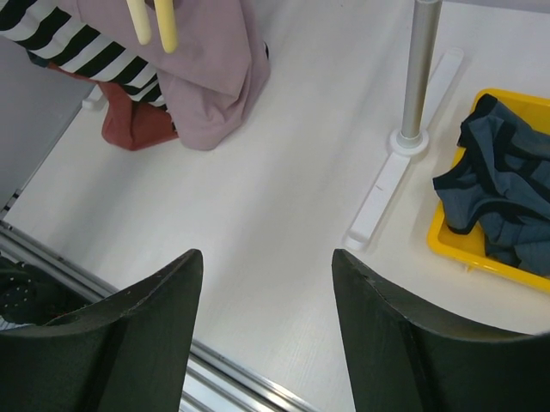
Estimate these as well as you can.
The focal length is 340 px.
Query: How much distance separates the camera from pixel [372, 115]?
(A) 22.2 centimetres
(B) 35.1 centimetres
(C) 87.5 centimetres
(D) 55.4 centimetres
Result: (D)
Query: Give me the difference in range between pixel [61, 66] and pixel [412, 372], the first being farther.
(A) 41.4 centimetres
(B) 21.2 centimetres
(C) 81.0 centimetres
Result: (A)
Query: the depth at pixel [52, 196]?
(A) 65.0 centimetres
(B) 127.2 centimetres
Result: (A)
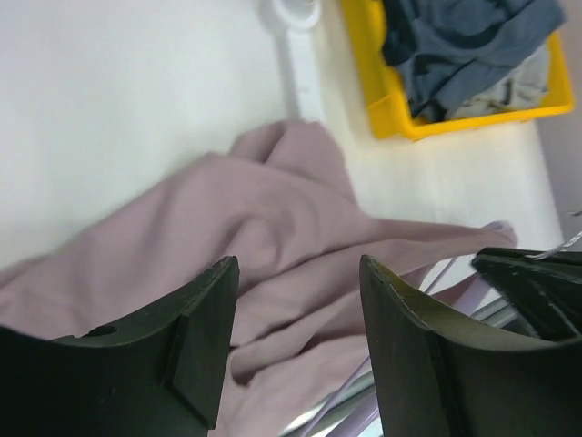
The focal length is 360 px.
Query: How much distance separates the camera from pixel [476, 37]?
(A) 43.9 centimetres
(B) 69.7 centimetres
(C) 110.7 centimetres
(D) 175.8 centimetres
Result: (A)
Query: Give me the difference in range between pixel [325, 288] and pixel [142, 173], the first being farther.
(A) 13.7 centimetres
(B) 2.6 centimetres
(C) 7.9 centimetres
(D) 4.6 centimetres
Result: (D)
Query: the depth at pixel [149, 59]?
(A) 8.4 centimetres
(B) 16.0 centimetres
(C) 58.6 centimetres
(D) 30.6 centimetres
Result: (D)
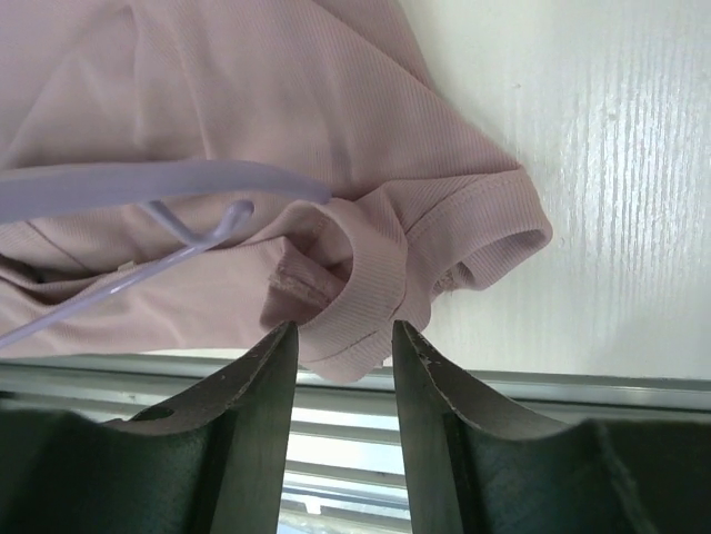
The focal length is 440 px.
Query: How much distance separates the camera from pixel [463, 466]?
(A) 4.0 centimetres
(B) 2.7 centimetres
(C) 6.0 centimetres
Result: (C)
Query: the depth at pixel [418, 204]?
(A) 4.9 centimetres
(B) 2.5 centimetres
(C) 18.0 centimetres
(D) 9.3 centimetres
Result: (C)
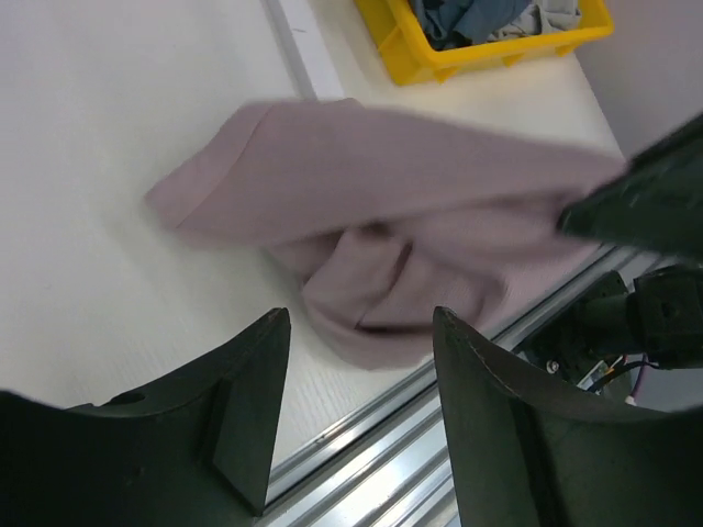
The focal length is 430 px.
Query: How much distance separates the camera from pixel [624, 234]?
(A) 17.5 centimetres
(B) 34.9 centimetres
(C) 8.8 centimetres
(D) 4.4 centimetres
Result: (A)
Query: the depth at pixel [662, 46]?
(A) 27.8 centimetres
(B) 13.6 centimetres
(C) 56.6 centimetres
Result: (C)
